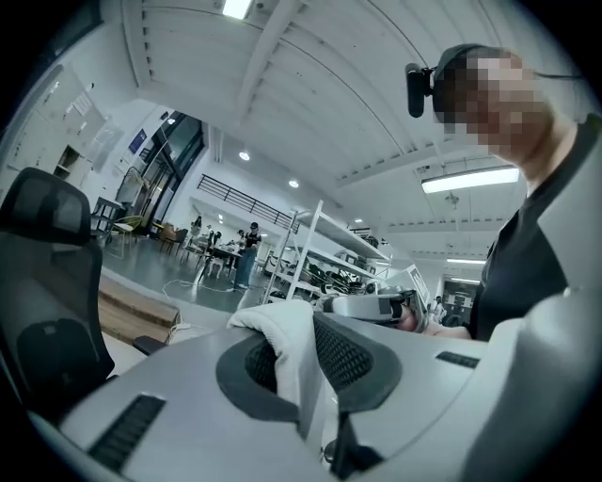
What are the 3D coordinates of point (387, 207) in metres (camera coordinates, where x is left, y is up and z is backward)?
(-1.588, 0.696, -2.373)

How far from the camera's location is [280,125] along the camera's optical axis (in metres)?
1.507

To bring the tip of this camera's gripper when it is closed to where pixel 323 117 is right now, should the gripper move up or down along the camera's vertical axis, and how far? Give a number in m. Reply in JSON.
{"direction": "up", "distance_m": 1.445}

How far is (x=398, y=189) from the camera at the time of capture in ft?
6.012

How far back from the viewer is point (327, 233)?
2070 millimetres

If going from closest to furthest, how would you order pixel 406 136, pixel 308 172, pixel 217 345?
1. pixel 217 345
2. pixel 406 136
3. pixel 308 172

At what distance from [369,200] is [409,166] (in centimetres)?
118.7

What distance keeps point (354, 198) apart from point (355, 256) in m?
1.176

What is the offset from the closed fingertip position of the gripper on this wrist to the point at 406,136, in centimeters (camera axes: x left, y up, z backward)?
(-107.2, 116.1, -94.7)

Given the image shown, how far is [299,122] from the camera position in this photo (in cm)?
140.0

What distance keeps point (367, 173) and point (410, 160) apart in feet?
1.970

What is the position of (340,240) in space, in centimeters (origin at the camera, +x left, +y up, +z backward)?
(-61.5, 7.1, -215.9)

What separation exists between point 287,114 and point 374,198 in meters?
1.869

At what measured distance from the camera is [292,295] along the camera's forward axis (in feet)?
4.357

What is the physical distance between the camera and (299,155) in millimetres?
1915

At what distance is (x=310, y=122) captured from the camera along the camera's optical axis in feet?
4.472

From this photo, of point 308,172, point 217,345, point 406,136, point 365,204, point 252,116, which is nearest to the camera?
point 217,345

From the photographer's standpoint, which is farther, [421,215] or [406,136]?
[421,215]

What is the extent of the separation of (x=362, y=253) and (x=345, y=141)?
178.0 cm

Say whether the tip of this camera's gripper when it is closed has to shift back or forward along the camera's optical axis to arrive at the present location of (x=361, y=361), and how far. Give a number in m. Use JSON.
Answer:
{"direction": "back", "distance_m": 0.044}

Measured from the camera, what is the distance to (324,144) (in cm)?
161.9

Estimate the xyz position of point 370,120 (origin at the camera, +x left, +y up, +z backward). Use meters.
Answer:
(-0.689, 1.252, -1.078)

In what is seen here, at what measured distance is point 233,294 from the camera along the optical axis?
2.303 meters

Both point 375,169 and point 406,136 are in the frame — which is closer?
point 406,136

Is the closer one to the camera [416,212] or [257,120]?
[257,120]

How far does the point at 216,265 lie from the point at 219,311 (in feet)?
5.757

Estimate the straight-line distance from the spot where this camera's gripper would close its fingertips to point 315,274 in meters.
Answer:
1.578
